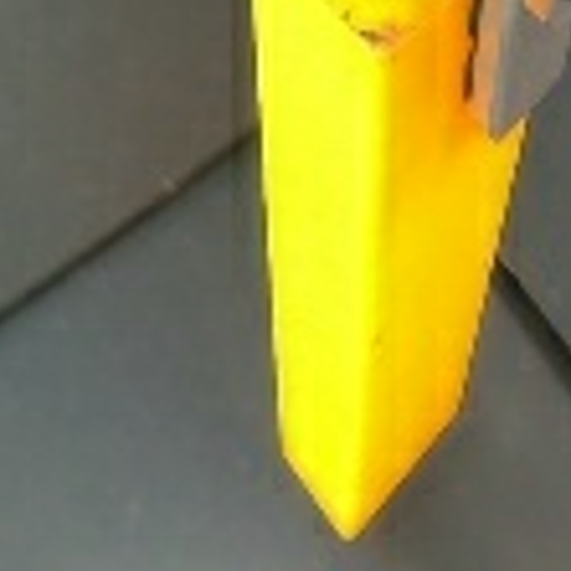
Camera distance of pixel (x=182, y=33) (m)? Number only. 0.376
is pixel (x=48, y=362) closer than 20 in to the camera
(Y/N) Y
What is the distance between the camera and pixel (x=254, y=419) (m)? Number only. 0.349
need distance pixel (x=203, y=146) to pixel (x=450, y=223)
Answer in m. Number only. 0.234
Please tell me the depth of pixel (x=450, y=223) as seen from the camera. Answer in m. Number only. 0.172
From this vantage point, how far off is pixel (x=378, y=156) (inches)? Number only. 5.5
